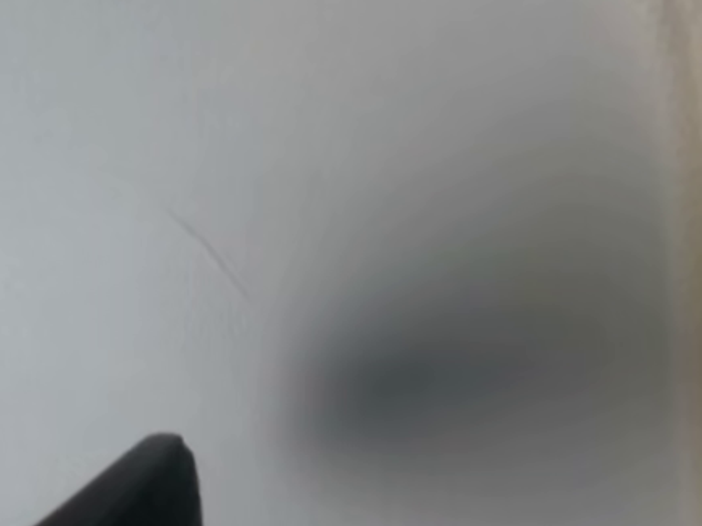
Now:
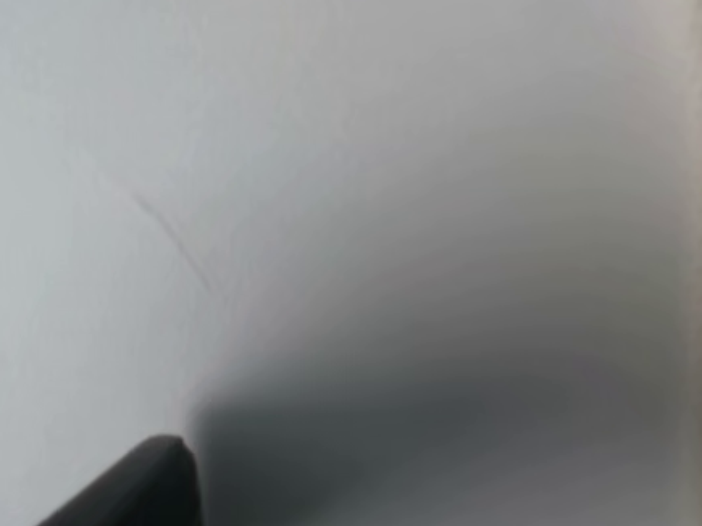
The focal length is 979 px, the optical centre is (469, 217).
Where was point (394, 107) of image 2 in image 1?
[399, 120]
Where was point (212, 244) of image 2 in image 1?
[240, 249]
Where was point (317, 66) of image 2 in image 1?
[330, 87]
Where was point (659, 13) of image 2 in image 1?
[628, 30]
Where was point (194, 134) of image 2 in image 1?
[224, 150]
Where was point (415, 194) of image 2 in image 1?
[420, 198]
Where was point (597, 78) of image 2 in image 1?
[577, 88]
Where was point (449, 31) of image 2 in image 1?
[445, 52]
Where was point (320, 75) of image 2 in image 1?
[333, 94]
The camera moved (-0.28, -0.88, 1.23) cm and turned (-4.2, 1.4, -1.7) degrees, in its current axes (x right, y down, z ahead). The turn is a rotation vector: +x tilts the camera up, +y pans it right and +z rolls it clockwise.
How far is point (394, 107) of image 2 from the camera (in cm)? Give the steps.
In image 1: (399, 120)
Lens distortion: small
Corrected for the turn = (399, 120) rotated by (4.2, -1.4, 1.7) degrees = (378, 44)
Disparity in y = 44 − 107 = -63 px
Pixels from centre = 44 − 217 = -173 px
Depth = (focal length × move down − pixels from centre × move ahead) / disparity = (979 × (-0.88) − (-173) × 1.23) / (-63) = (-861.52 − (-212.79)) / (-63) = -648.73 / (-63) = 10.3 cm
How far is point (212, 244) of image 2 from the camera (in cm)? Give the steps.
In image 1: (240, 249)
Lens distortion: small
Corrected for the turn = (240, 249) rotated by (4.2, -1.4, 1.7) degrees = (215, 170)
Disparity in y = 170 − 244 = -74 px
Pixels from centre = 170 − 217 = -47 px
Depth = (focal length × move down − pixels from centre × move ahead) / disparity = (979 × (-0.88) − (-47) × 1.23) / (-74) = (-861.52 − (-57.81)) / (-74) = -803.71 / (-74) = 10.9 cm
